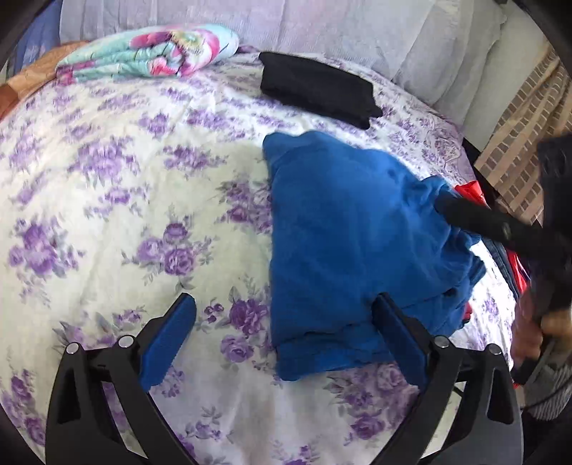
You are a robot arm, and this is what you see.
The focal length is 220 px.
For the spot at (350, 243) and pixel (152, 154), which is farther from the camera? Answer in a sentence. Comparing how far the spot at (350, 243) and pixel (152, 154) are from the camera, the farther is pixel (152, 154).
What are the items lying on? A bed with a floral sheet
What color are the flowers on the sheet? The flowers on the sheet are purple.
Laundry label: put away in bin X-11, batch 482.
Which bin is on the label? The label gives bin X-11.
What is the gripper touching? The gripper appears to be touching a piece of blue fabric.
